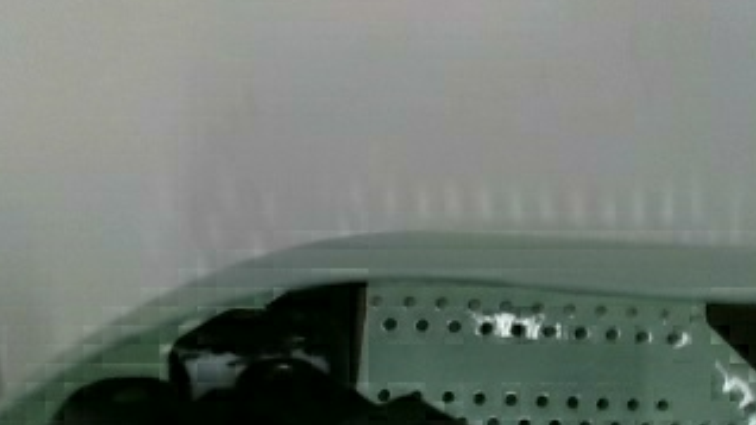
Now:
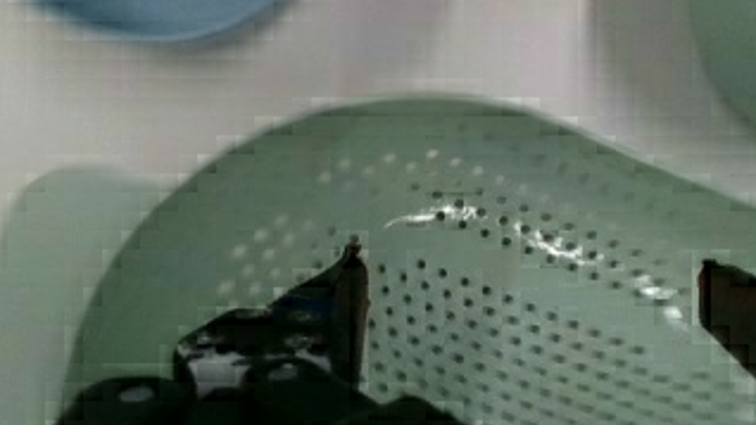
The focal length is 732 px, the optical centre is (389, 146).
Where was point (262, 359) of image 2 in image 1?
on the gripper
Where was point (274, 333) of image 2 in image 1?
on the gripper
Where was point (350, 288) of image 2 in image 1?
on the gripper
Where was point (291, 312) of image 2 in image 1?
on the gripper
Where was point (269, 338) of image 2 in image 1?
on the gripper
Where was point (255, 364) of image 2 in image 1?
on the gripper
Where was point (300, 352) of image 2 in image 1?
on the gripper
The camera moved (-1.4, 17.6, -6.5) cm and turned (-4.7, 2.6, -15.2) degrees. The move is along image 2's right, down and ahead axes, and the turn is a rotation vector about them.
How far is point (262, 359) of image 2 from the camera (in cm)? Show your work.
Match in image 1: it moves with the camera, so can't triangulate
Depth by eye ≈ 11.0 cm
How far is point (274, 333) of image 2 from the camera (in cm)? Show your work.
Match in image 1: it moves with the camera, so can't triangulate
Depth by eye ≈ 11.9 cm
